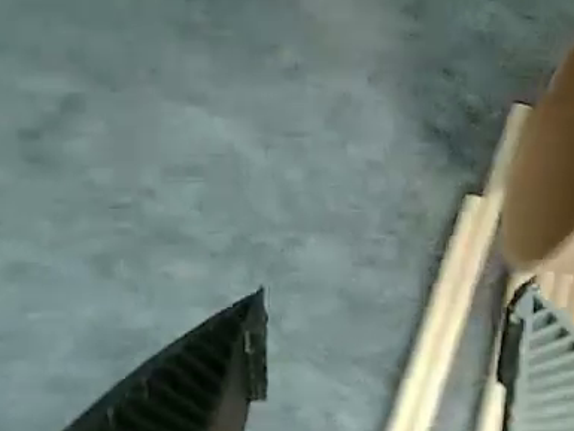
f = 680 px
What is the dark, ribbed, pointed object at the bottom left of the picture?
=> A gripper finger
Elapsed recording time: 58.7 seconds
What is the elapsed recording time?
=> 58.7 seconds
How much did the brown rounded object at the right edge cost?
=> I can't tell its price from the photo.
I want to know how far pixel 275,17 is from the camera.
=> 7.3 in
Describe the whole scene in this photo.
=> A mottled grey surface fills most of the view, with a dark, ribbed gripper finger reaching in from the bottom. Along the right side are long, pale, wood-coloured strips, a blurry brown rounded object and a light grey ribbed piece.
